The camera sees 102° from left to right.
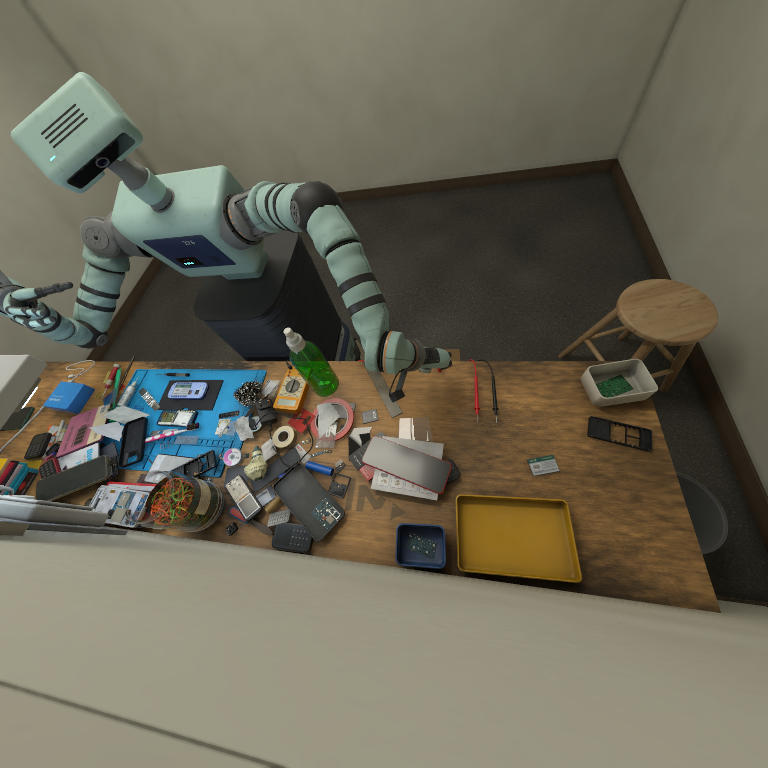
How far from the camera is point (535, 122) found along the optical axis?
6.470 ft

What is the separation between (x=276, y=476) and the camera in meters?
0.704

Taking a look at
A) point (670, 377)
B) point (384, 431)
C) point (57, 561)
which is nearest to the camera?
point (57, 561)

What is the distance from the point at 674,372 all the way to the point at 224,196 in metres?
1.712

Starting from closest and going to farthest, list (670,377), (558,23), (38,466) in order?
(38,466) < (670,377) < (558,23)

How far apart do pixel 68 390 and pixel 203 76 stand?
2241mm

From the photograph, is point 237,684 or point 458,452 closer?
point 237,684

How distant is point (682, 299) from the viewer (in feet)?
3.578

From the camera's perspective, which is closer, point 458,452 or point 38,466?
point 458,452

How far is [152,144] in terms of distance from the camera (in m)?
2.347

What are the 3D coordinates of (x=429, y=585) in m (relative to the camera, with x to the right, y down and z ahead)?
(0.052, 0.229, 0.349)

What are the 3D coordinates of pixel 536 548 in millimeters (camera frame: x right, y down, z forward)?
(276, 297, 555)

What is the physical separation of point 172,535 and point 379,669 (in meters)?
0.799

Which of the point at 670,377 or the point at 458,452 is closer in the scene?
the point at 458,452

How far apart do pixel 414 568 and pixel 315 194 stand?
691 millimetres

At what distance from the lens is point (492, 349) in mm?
1644

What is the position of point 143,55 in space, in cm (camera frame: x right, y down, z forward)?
(-148.7, -203.1, 189.8)

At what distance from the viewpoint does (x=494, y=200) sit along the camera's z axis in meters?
2.232

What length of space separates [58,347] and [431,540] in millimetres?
2574

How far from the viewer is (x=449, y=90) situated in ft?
6.176

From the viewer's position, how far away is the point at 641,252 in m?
1.775

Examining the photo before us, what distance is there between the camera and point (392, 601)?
0.714 ft

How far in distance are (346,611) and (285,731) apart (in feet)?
0.403
